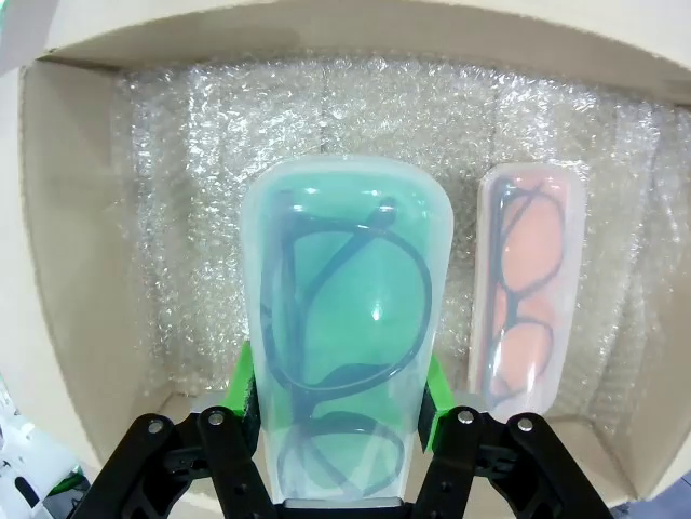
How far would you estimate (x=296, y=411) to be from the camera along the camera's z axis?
0.116m

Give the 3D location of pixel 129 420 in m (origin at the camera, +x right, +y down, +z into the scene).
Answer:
(-0.151, 0.106, 0.226)

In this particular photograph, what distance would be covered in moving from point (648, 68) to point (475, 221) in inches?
5.24

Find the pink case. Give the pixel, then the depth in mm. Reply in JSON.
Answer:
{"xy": [529, 293], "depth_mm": 208}

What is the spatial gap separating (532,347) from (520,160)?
0.112 m

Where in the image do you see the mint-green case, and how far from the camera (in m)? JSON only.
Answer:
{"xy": [340, 325], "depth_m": 0.108}

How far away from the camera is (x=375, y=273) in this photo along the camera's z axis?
105mm

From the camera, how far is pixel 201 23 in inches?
5.18

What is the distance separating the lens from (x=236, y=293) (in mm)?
248

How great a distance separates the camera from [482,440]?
9.3cm

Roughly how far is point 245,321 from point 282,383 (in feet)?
0.487

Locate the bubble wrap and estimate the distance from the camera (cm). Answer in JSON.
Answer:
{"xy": [174, 216], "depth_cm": 23.5}

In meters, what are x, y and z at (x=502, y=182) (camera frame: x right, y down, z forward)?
(0.085, -0.046, 0.197)

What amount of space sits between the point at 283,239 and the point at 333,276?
0.016 metres

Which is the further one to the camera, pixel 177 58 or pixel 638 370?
pixel 638 370

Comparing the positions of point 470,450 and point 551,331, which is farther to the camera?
point 551,331

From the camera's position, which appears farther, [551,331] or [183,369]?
[183,369]

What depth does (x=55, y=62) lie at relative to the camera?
13.7cm

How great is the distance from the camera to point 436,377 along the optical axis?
0.124 meters

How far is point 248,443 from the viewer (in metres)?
0.104
